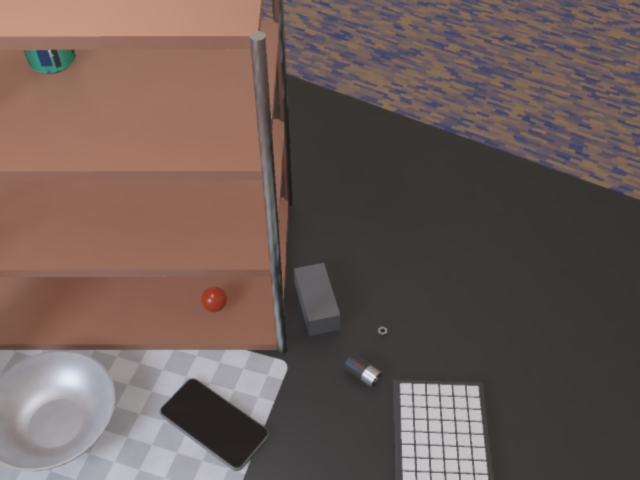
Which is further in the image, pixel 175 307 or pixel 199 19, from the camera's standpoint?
pixel 175 307

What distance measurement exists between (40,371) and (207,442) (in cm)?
26.9

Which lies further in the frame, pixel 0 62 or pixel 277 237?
pixel 0 62

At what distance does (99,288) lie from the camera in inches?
46.98

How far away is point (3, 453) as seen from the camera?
0.996 metres

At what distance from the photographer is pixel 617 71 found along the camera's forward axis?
2.670 m

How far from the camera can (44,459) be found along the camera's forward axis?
1008 mm

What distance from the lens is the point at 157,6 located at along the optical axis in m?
0.756

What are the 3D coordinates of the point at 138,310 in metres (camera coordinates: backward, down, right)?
(-1.164, 0.109, -0.282)

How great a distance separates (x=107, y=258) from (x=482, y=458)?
0.567 meters

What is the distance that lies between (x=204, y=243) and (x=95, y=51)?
29.7 cm

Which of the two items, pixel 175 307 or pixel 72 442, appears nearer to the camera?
pixel 72 442

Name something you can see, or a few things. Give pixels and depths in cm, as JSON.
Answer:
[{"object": "block", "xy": [317, 299], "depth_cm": 114.9}, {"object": "battery", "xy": [363, 370], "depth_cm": 108.1}]

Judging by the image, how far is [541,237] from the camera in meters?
1.281

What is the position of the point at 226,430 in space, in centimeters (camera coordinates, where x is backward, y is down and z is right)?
(-103.7, 26.3, -12.9)

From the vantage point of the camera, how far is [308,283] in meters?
1.169

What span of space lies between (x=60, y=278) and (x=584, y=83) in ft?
6.714

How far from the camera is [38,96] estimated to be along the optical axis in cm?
94.6
